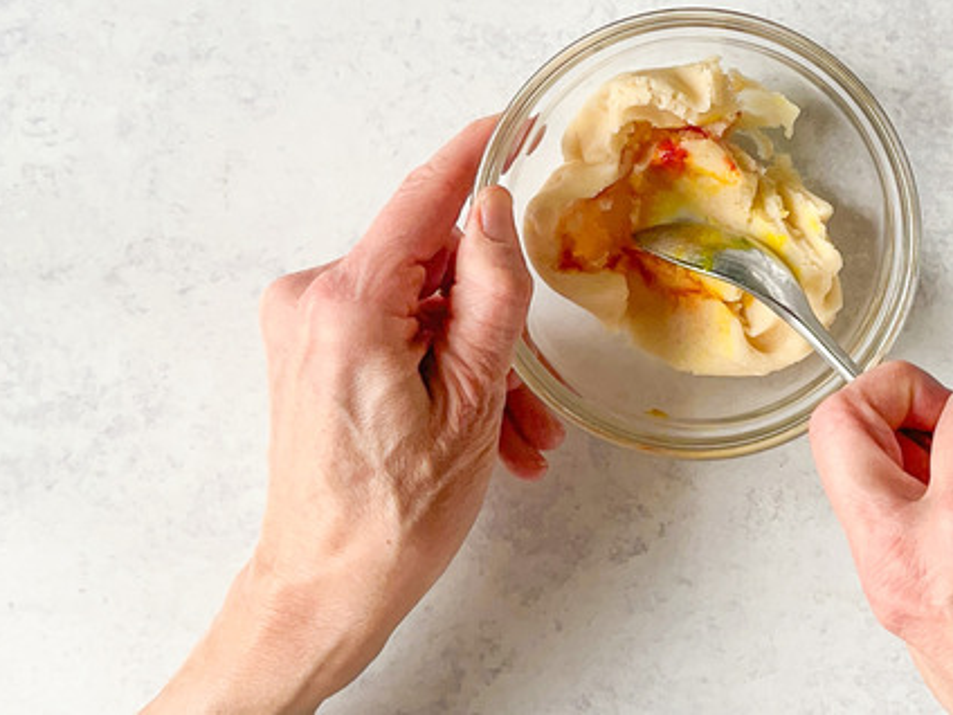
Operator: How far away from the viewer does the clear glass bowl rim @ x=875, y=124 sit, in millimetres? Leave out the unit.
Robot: 469
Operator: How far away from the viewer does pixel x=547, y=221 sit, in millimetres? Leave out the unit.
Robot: 457
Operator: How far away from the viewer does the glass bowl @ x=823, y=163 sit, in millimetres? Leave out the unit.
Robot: 484
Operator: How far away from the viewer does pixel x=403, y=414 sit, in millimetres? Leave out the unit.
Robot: 429
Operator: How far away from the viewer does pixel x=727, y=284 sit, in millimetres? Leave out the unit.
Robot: 462
